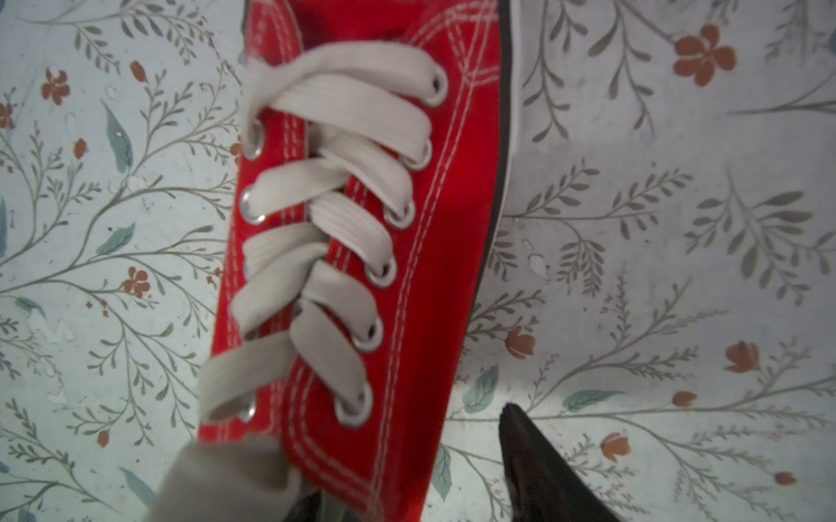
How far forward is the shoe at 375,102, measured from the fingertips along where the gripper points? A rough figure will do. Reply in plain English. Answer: The forward distance from the fingertips along the gripper's pointing direction to the shoe at 375,102 is 0.02 m.
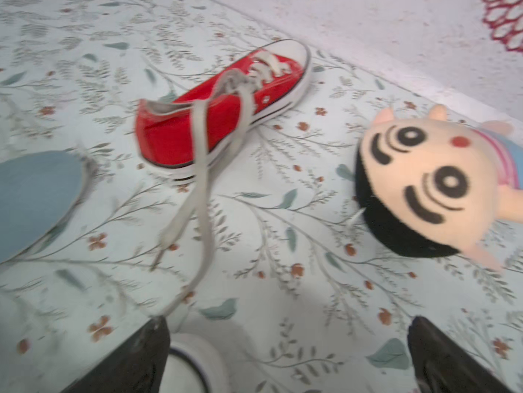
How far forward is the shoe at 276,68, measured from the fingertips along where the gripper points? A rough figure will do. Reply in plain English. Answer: The forward distance from the fingertips along the gripper's pointing direction to the shoe at 276,68 is 0.25 m.
